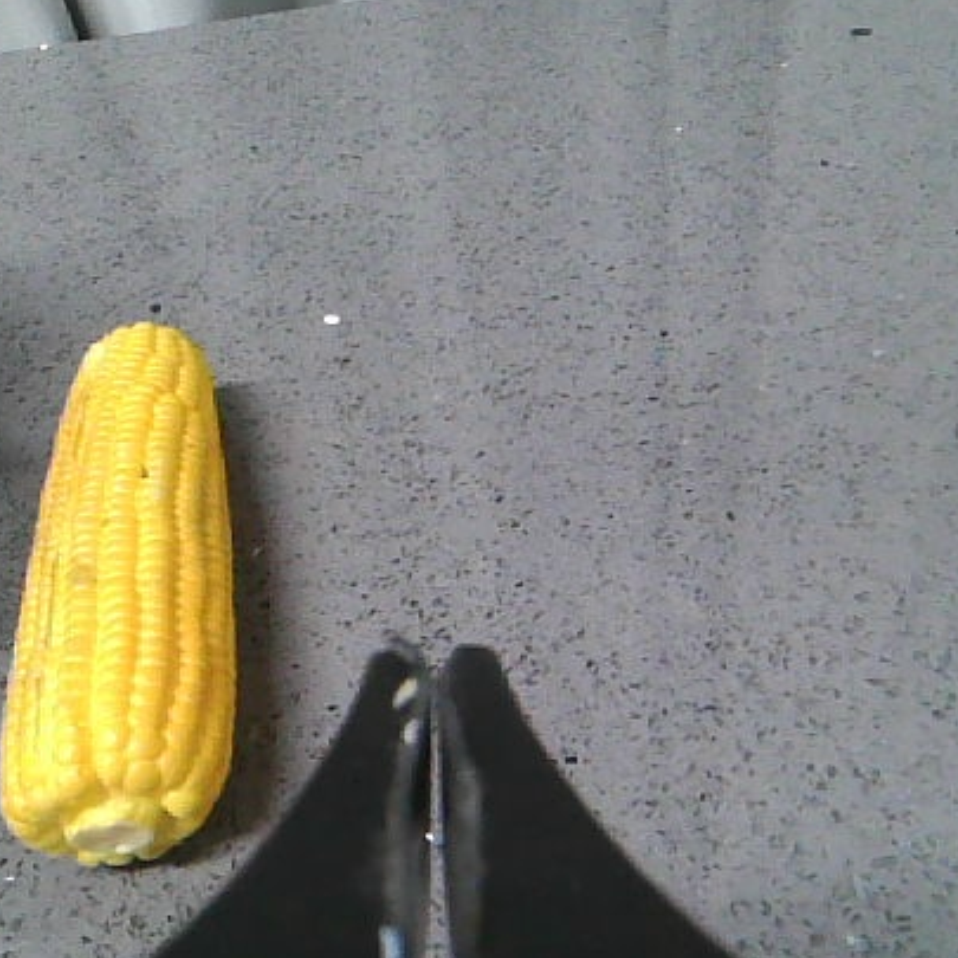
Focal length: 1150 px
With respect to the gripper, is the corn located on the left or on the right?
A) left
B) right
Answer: A
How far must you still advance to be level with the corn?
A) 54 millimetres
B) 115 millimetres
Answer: B
